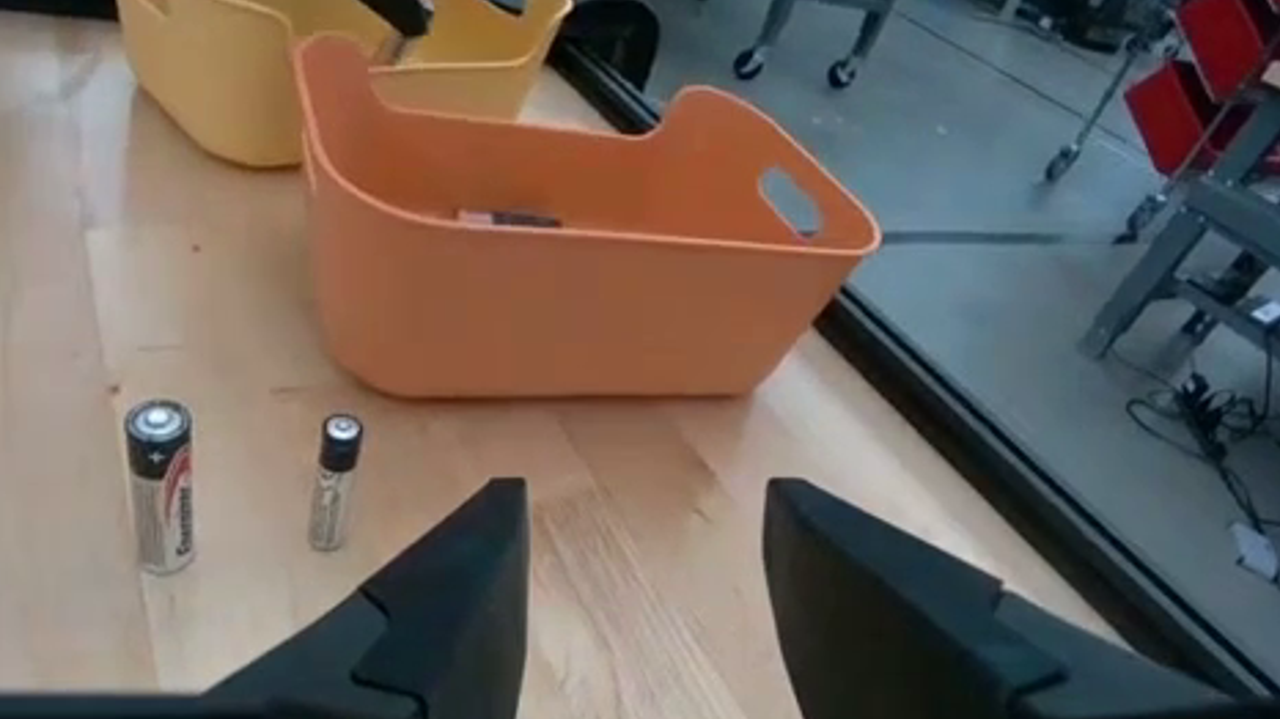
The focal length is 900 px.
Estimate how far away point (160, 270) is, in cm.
32.5
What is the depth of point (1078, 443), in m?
2.12
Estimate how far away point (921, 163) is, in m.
3.40
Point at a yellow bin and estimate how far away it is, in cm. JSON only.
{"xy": [215, 26], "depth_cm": 34.5}
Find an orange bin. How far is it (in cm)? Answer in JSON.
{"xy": [649, 297], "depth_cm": 29.1}
